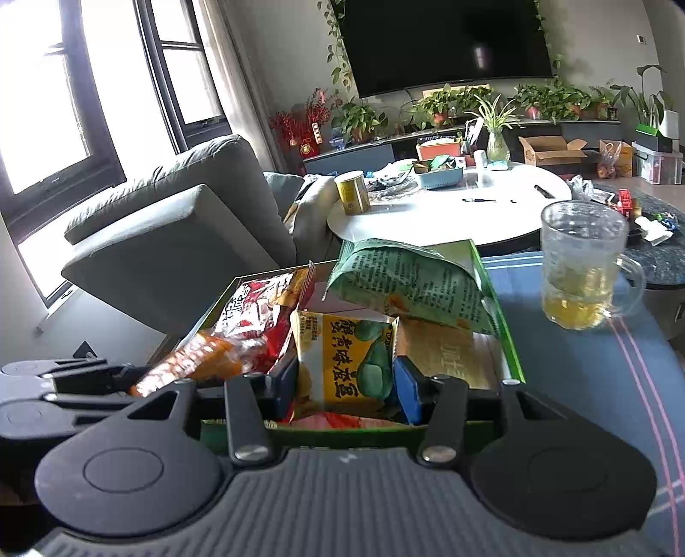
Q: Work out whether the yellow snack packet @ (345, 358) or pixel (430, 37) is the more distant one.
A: pixel (430, 37)
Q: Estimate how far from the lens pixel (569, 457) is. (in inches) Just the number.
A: 1.8
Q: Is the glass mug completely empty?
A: No, there is some pale yellow liquid in it.
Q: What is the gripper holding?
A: It seems to have a yellow snack packet with dark lettering between its fingers, though it's unclear whether it is gripped yet.
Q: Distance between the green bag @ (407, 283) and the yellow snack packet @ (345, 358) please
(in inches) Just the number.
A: 4.2
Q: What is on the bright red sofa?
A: The sofa by the window is grey, not bright red.
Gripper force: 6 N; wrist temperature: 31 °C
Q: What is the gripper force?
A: The gripper force reads 6 N.
